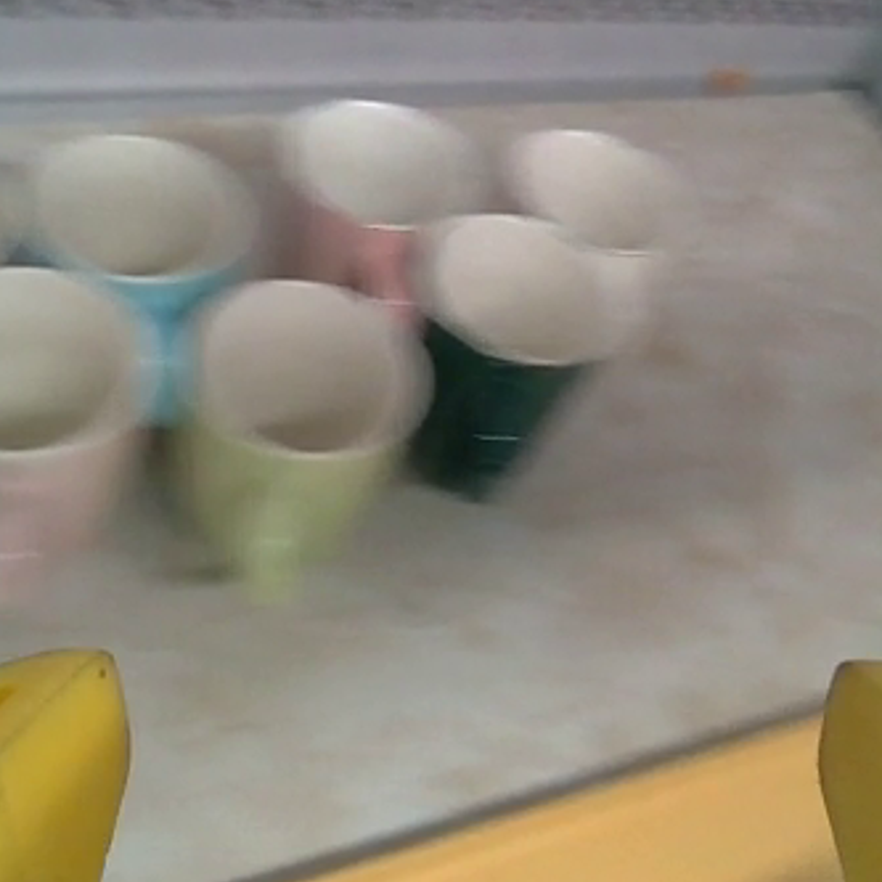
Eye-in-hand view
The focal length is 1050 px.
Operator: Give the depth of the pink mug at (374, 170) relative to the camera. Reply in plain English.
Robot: Depth: 0.474 m.
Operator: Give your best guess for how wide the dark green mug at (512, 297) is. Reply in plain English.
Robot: Around 0.068 m across.
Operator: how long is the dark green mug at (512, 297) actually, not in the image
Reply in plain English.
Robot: 0.112 m, roughly.
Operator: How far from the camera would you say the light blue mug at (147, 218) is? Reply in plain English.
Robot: 0.437 m, roughly.
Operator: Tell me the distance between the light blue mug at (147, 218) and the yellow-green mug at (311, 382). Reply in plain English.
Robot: Straight line: 0.104 m.
